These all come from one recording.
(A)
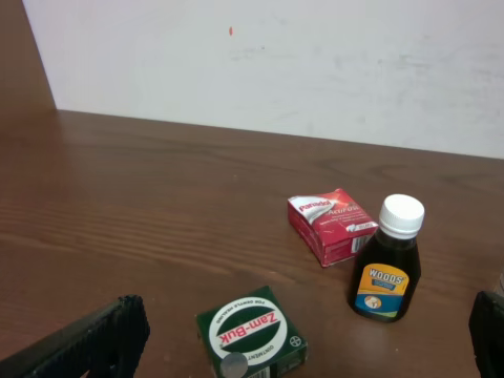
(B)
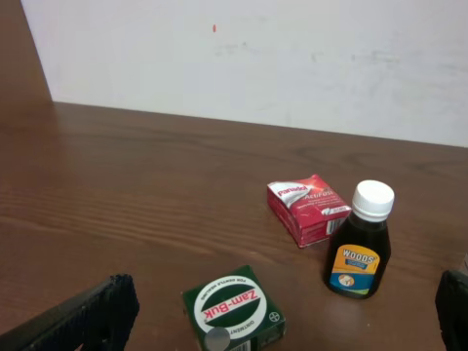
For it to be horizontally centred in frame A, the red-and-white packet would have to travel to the left.
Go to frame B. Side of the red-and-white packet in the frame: right.
